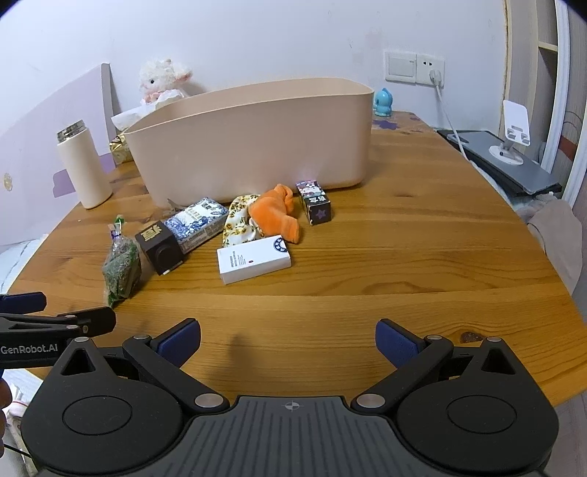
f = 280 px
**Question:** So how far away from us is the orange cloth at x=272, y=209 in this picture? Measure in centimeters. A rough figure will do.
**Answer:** roughly 24 centimeters

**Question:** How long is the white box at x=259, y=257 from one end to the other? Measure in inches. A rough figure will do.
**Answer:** roughly 2 inches

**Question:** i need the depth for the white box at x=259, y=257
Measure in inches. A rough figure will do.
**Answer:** roughly 9 inches

